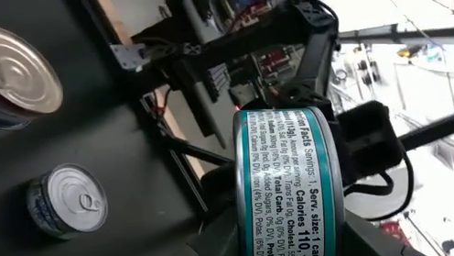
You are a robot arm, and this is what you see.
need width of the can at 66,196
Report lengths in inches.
~3.3 inches

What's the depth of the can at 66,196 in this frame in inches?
~13.0 inches

